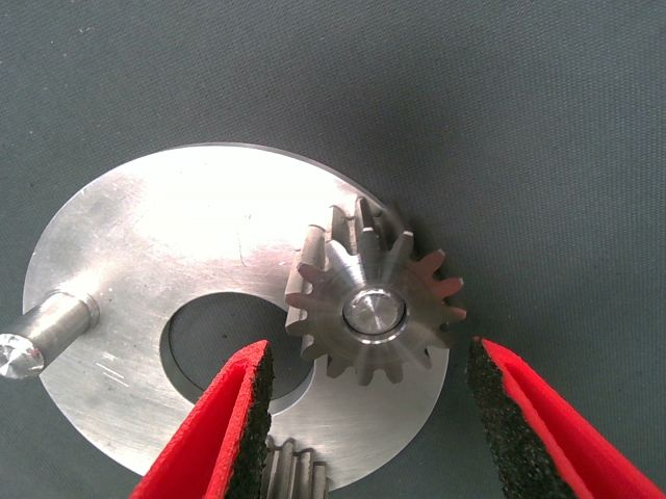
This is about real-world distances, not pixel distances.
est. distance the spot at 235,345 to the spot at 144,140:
7.0 cm
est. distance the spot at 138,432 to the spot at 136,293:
6.1 cm
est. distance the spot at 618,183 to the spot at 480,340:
6.9 cm
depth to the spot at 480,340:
8.8 cm
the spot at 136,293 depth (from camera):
12.3 cm
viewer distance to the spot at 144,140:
11.1 cm
